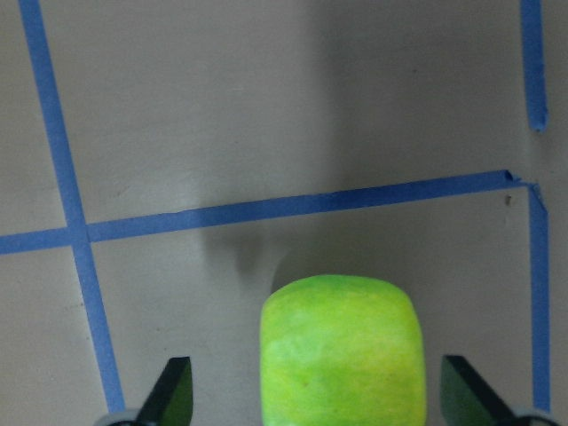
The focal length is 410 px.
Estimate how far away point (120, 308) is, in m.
0.22
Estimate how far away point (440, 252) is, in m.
0.22
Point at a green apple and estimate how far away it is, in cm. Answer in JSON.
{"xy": [342, 352], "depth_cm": 15.3}
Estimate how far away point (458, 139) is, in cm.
20.6
